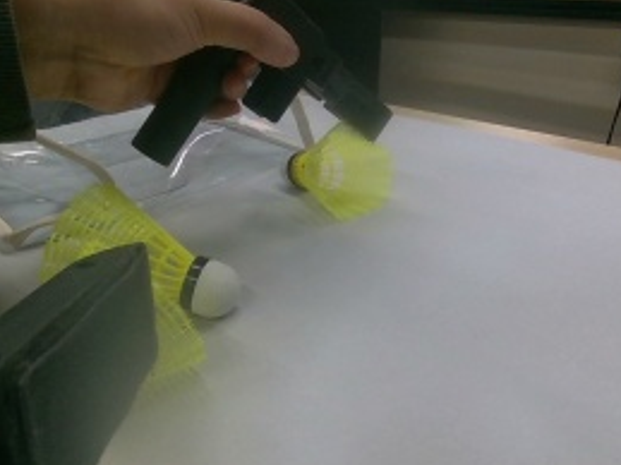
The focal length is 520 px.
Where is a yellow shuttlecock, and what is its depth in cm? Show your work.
Position in the image: (339, 171)
Edges: (315, 147), (384, 203)
Span in the image = sqrt((384 - 315)^2 + (203 - 147)^2) = 89 px
True span ≈ 6.0 cm
Depth = focal length * true span / span in the image = 520 * 6.0 / 89 = 35.1 cm
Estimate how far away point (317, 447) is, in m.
0.180
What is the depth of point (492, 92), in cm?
163.2
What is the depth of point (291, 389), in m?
0.205
